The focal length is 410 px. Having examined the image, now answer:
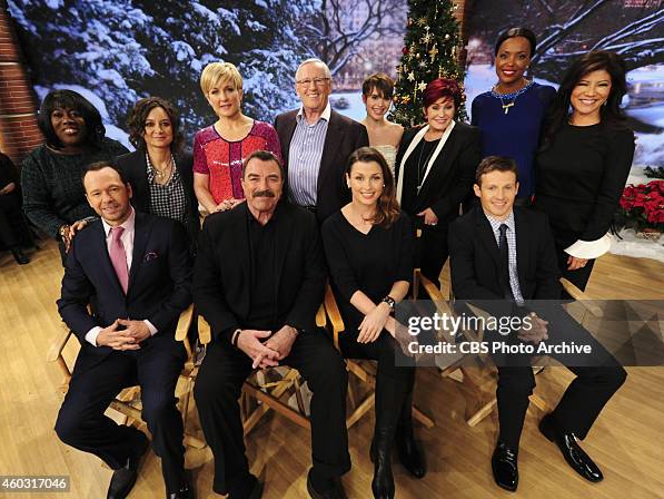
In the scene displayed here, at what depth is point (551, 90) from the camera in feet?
7.57

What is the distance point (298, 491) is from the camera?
6.54ft

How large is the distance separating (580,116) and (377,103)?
1397 millimetres

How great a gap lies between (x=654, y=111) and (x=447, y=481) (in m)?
6.08

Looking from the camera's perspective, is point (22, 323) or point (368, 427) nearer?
point (368, 427)

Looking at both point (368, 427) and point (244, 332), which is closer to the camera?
point (244, 332)

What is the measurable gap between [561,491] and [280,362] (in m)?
1.48

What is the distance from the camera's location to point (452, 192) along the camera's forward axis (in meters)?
2.52

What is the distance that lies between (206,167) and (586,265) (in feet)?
7.57

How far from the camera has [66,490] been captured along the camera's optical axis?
203cm

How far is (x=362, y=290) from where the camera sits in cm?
220

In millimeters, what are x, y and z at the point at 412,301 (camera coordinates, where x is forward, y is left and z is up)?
(2223, -438, -283)

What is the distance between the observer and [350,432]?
233cm

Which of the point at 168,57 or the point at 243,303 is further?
the point at 168,57

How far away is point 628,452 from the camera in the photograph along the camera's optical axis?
6.96 feet

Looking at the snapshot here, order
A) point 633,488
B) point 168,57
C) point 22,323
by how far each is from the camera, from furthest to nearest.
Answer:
point 168,57
point 22,323
point 633,488

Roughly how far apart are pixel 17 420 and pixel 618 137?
147 inches

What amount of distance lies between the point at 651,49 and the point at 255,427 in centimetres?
675

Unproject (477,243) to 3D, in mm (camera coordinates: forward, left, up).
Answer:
(2120, -761, 32)

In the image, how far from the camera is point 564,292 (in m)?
2.35

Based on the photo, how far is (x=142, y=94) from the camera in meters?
6.23

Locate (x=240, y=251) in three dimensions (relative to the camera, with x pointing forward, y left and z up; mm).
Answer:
(2055, 461, -8)

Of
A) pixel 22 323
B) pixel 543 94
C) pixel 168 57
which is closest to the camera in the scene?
pixel 543 94
